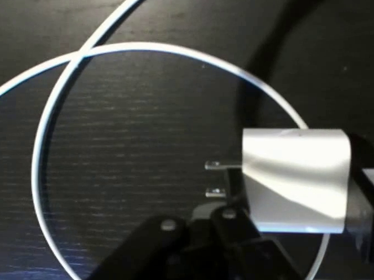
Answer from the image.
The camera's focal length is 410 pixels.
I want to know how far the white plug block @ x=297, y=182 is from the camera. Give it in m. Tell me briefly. Close to 0.154 meters.
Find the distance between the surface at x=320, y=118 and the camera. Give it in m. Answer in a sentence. I'd say 0.186 meters.
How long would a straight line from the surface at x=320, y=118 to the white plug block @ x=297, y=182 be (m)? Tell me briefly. Close to 0.045 meters.
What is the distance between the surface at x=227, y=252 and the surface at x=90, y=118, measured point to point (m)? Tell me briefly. ~0.133 meters
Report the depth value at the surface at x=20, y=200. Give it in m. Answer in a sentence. That's 0.236 meters.
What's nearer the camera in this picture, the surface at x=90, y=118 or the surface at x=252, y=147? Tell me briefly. The surface at x=252, y=147, I think.
